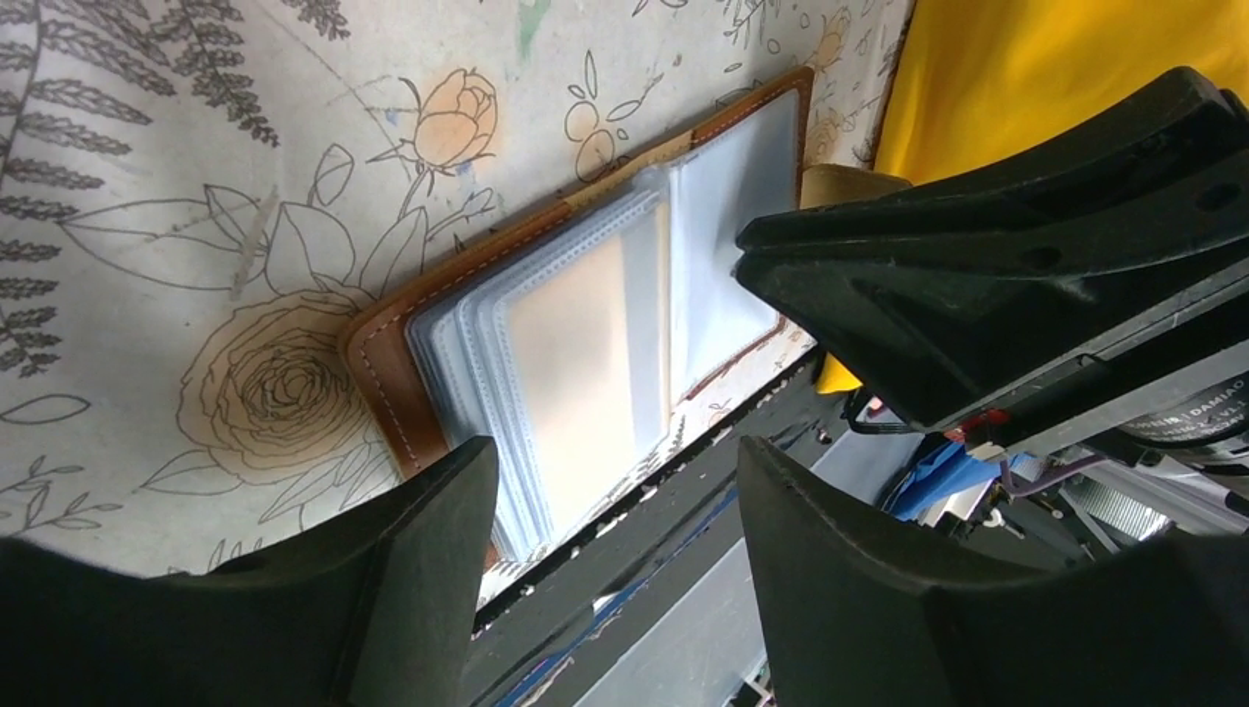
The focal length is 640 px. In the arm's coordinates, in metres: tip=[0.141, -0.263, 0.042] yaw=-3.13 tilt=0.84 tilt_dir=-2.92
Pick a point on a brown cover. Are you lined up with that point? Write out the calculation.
Brown cover: pixel (374, 349)
Where the gripper would land if it went straight down: (561, 400)
Offset right in the image ≈ -0.037 m
Offset up in the image ≈ 0.033 m
Image right, in the arm's axes = (cos(yaw), sin(yaw)) = (cos(-3.13), sin(-3.13)) = (-1.000, -0.012)
Image up, in the arm's axes = (-sin(yaw), cos(yaw)) = (0.012, -1.000)
Move = offset right * image right + offset up * image up = -0.037 * (-1.000, -0.012) + 0.033 * (0.012, -1.000) = (0.037, -0.033) m
Target = tip + move = (0.141, -0.263) + (0.037, -0.033) = (0.178, -0.296) m
Length of the move = sqrt(0.037^2 + (-0.033)^2) = 0.050 m
Lined up (within 0.02 m)? 0.050 >= 0.02, so no
